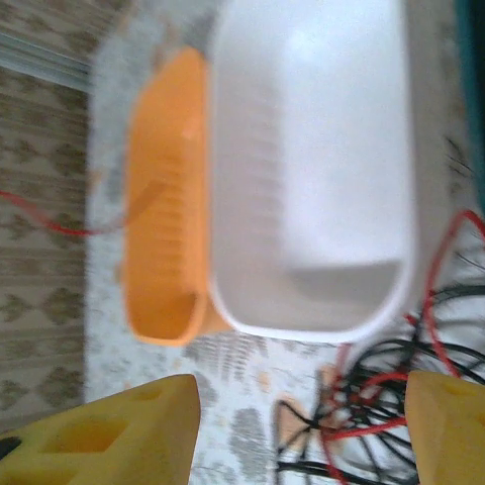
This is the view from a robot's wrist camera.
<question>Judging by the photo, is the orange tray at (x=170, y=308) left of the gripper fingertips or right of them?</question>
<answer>left</answer>
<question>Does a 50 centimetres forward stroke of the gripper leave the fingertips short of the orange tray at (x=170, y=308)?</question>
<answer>No.</answer>
